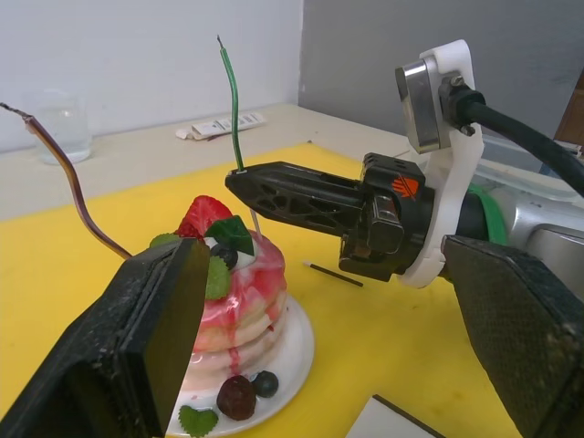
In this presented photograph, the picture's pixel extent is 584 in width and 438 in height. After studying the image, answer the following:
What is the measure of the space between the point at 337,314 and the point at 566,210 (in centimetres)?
15.1

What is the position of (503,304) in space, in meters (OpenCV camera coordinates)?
(0.044, 0.017, 0.073)

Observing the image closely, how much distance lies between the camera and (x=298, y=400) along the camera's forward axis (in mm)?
201

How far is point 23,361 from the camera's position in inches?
8.36

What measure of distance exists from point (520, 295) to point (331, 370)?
0.558 feet

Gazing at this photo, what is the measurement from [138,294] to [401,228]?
0.117 metres

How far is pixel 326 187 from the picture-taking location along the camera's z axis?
18.0cm

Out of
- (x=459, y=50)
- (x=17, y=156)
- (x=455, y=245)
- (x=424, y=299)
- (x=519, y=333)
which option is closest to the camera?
(x=519, y=333)

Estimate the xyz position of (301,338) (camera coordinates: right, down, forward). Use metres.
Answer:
(0.006, 0.071, 0.217)

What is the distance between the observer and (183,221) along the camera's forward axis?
7.77 inches

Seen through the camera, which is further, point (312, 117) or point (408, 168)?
point (312, 117)

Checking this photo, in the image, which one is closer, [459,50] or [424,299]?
[459,50]

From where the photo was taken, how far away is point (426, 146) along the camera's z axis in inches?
6.05

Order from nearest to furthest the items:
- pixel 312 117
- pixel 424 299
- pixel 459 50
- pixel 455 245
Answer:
pixel 455 245 < pixel 459 50 < pixel 424 299 < pixel 312 117

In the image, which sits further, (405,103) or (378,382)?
(378,382)

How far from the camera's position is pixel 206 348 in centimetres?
17.1

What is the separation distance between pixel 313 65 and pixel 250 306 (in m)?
0.814

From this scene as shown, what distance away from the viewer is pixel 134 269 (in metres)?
0.073

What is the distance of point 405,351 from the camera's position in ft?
0.754

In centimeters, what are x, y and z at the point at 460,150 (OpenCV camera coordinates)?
(7.2, -3.0, 15.0)

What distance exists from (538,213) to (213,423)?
0.601ft

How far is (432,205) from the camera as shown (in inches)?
6.56

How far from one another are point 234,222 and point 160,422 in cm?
12.9
